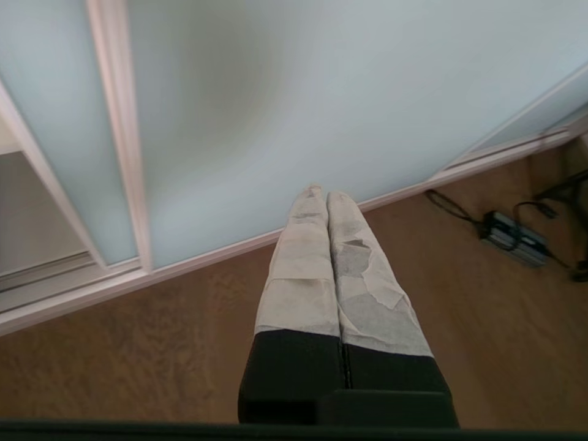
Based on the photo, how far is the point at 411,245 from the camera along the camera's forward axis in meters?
1.23

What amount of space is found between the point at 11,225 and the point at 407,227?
1.05 meters

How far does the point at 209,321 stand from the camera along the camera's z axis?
99.1 cm

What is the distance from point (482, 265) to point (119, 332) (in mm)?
1085

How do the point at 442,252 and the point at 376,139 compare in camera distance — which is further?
the point at 442,252

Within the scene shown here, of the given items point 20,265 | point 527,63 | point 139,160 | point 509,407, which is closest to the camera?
point 139,160

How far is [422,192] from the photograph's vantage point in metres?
1.29

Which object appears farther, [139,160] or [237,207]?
[237,207]

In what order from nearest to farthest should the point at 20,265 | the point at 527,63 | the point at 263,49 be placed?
the point at 263,49 < the point at 527,63 < the point at 20,265

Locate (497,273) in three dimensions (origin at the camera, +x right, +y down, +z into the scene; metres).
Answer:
(0.656, 0.172, 1.284)

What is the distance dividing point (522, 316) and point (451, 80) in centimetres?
99.9

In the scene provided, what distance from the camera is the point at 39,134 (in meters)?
0.38

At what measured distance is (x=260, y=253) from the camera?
3.601 ft

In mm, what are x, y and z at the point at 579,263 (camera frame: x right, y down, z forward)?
(1009, 153, 1400)

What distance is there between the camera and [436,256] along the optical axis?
48.83 inches

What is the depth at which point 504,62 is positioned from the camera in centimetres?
57.5

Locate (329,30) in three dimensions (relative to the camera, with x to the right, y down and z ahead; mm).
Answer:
(31, -169, 351)

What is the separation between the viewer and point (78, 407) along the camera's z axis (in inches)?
33.15

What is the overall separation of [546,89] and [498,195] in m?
0.69

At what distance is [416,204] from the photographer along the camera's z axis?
128.6 centimetres

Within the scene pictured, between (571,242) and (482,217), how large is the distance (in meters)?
0.39

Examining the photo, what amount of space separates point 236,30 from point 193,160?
0.21 m

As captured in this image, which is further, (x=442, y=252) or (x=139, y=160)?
(x=442, y=252)
